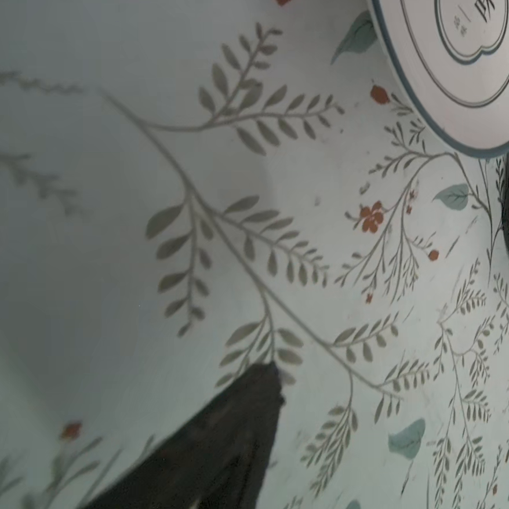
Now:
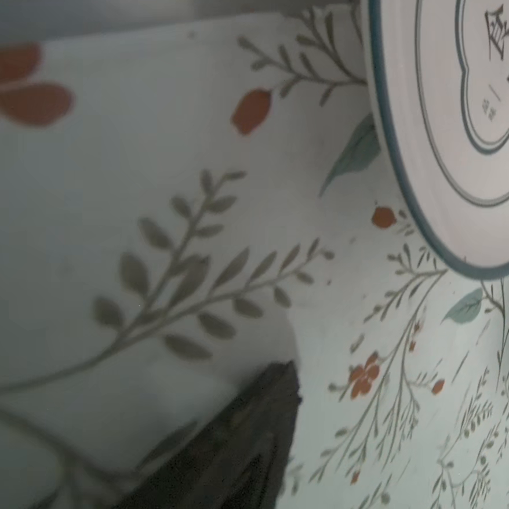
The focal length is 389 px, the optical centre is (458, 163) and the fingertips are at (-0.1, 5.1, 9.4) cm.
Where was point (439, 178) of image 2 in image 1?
[420, 67]
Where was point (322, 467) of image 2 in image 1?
[343, 276]
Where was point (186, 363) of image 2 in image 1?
[250, 152]
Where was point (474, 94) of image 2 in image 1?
[446, 10]
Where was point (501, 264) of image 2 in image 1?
[477, 149]
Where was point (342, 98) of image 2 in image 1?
out of view
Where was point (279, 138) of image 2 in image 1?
[302, 13]
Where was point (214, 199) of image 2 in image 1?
[263, 44]
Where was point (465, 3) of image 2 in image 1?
out of view
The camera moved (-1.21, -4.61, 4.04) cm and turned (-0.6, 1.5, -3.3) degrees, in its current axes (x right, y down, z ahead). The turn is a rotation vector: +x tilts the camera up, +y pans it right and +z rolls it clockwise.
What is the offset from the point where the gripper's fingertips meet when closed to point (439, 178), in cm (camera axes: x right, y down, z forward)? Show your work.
In image 1: (420, 67)
Lens distortion: small, but non-square pixels can throw off triangulation
Depth ≈ 12.7 cm
Right of the camera = (x − centre x) × depth / focal length = (439 − 458) × 12.7 / 389 = -0.6 cm
Down from the camera = (y − centre y) × depth / focal length = (178 − 163) × 12.7 / 389 = 0.5 cm
Offset = (right, down, depth) − fingertips = (-0.6, 0.5, 12.7) − (-0.1, 5.1, 9.4) = (-0.5, -4.6, 3.3) cm
Between the fingers? no
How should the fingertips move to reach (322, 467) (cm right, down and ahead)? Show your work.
In image 1: (343, 276)
Lens distortion: small
With the camera's turn undone = (343, 276) rotated by (0.6, -1.5, 3.3) degrees = (326, 265)
Shift in y = 265 − 467 = -202 px
Pixels from centre = 265 − 163 = 102 px
Depth = (focal length × move down − pixels from centre × move ahead) / shift = (389 × (-4.61) − 102 × 4.04) / (-202) = (-1793.29 − 412.08) / (-202) = -2205.37 / (-202) = 10.9 cm
Right of the camera ≈ -3.8 cm
Down from the camera ≈ 8.0 cm
Offset = (right, down, depth) − fingertips = (-3.8, 8.0, 10.9) − (-0.1, 5.1, 9.4) = (-3.7, 2.9, 1.5) cm
Between the fingers? no
